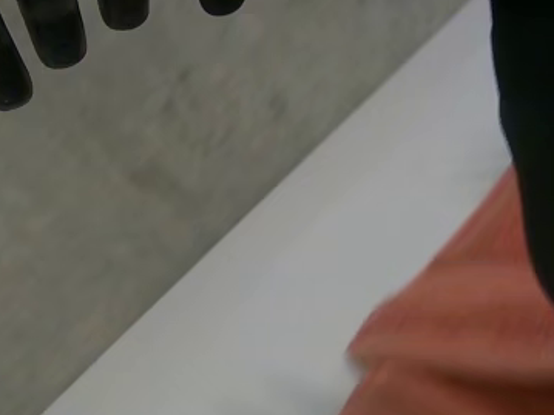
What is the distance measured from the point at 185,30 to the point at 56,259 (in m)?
0.291

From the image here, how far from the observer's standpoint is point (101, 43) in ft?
2.086

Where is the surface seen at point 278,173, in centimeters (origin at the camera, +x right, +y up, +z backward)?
(0.1, 4.0, -73.2)

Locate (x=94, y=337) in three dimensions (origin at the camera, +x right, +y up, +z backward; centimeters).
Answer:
(-19.1, -13.6, -62.0)

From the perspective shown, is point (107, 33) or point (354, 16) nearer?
point (107, 33)

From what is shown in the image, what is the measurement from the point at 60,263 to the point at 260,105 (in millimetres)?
292

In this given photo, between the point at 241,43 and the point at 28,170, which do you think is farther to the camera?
the point at 241,43

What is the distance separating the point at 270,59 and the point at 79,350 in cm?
40.0

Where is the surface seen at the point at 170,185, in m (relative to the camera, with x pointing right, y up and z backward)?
(-0.119, 0.024, -0.671)

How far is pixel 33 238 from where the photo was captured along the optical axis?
599 millimetres

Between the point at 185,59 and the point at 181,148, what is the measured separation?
0.329ft

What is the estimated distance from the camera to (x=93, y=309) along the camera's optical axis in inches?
24.65

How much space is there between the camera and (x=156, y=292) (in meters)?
0.654

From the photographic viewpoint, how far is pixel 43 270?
604mm

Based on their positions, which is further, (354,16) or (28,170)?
(354,16)

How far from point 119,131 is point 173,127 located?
6.1cm

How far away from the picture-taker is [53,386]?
0.601 meters

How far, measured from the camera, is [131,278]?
0.647 m

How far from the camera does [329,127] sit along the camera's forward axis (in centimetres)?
76.8

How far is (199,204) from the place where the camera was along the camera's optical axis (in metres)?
0.687

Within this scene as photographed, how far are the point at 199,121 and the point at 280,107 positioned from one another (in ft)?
0.348
